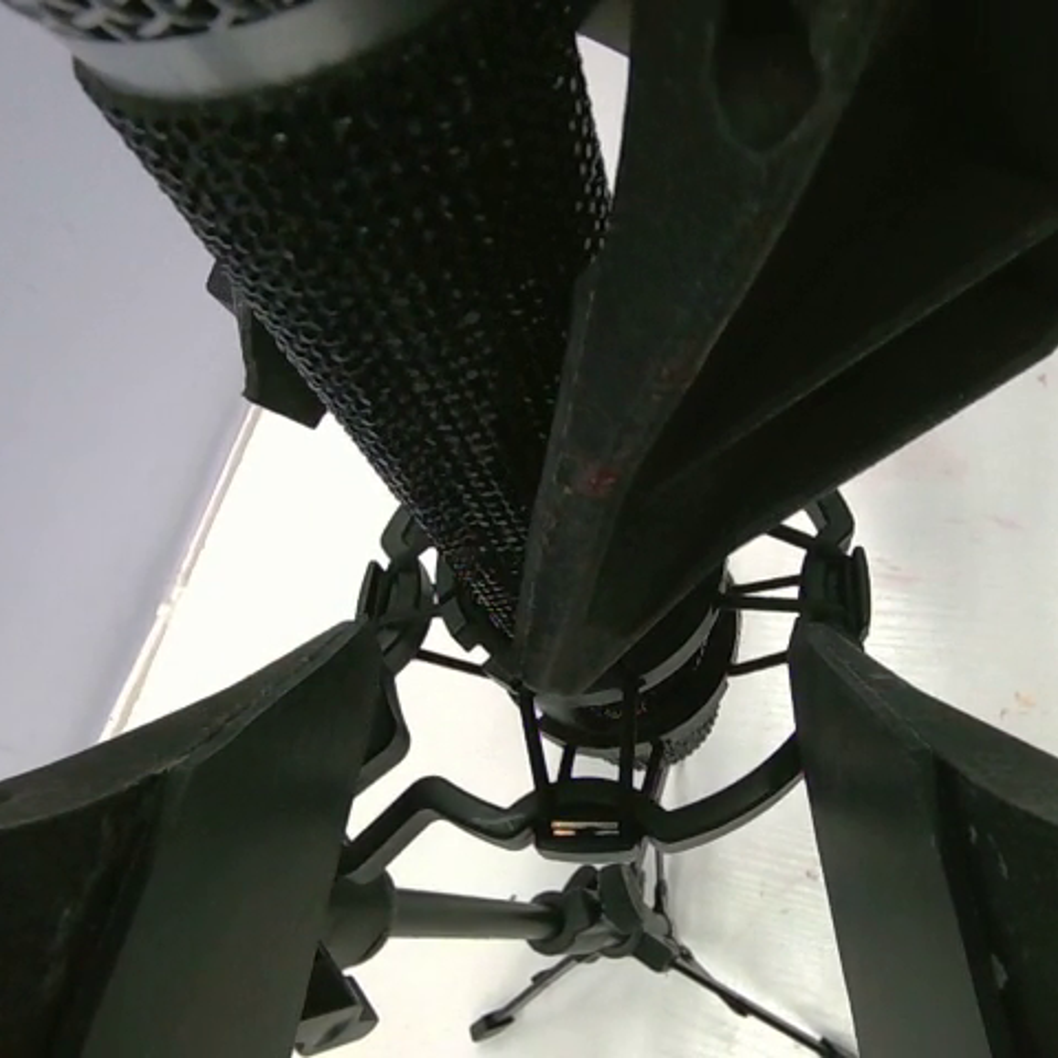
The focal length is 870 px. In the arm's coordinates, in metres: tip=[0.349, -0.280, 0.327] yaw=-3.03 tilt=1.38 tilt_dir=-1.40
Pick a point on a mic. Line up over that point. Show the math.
Mic: at (384, 164)
Where the gripper would land: (803, 871)
Error right in the image: about 0.011 m (measured parallel to the ground, though from here the point appears left of the landing spot)
Error up in the image: about 0.015 m
Image right, in the arm's axes = (cos(yaw), sin(yaw)) = (cos(-3.03), sin(-3.03)) = (-0.994, -0.111)
Image up, in the arm's axes = (-sin(yaw), cos(yaw)) = (0.111, -0.994)
Move = error right * image right + error up * image up = 0.011 * (-0.994, -0.111) + 0.015 * (0.111, -0.994) = (-0.009, -0.016) m
Target = tip + move = (0.349, -0.280) + (-0.009, -0.016) = (0.340, -0.296) m
Distance to move = sqrt((-0.009)^2 + (-0.016)^2) = 0.018 m
Lined up already (within 0.02 m)? 0.018 < 0.02, so yes
